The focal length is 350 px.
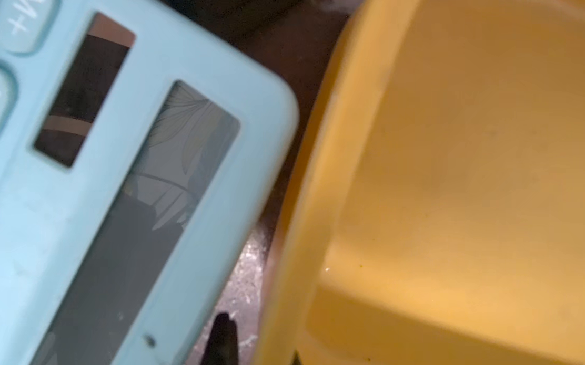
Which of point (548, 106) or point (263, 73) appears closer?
point (263, 73)

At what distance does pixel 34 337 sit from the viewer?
7.9 centimetres

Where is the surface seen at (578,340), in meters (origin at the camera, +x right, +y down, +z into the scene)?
(0.100, 0.050, 0.146)

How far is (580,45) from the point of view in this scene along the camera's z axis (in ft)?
0.37

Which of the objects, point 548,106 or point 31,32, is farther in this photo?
point 548,106

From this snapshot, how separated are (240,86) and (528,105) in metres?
0.10

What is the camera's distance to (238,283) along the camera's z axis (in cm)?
13.4

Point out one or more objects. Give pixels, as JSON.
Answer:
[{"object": "yellow storage box", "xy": [304, 248]}]

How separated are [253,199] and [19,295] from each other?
0.06m

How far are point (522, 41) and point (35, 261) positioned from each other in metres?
0.14

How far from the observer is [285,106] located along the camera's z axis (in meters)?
0.07

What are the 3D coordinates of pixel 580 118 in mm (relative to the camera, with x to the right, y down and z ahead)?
(90, -20, 121)

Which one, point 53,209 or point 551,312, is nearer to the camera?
point 53,209

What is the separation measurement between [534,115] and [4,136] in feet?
0.48

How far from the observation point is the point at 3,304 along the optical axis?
0.253 ft

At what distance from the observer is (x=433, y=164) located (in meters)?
0.12

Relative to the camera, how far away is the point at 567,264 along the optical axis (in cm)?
13.7

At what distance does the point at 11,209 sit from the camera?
72mm
